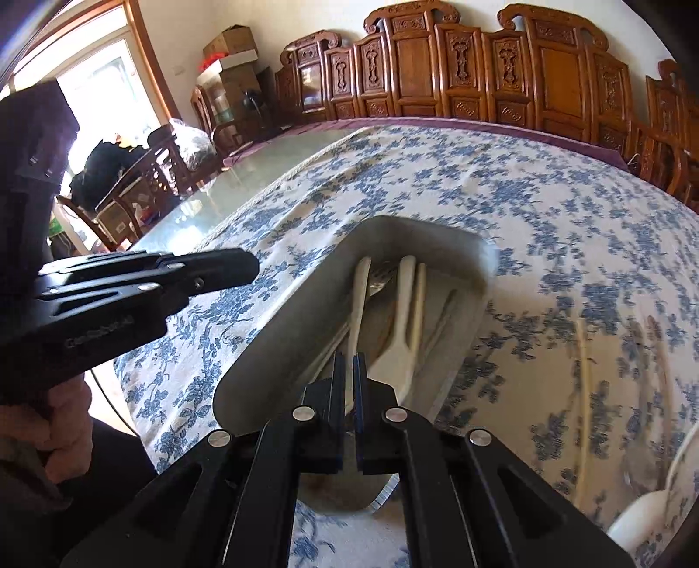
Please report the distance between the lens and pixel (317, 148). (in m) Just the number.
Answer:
0.599
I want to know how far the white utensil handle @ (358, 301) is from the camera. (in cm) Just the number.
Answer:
21.7
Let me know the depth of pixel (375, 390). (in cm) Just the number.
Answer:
9.3
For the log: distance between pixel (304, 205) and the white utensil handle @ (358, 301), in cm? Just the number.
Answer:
23.1
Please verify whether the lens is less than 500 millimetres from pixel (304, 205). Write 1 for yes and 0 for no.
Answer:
1
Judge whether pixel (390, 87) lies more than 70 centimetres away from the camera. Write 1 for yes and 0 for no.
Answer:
1
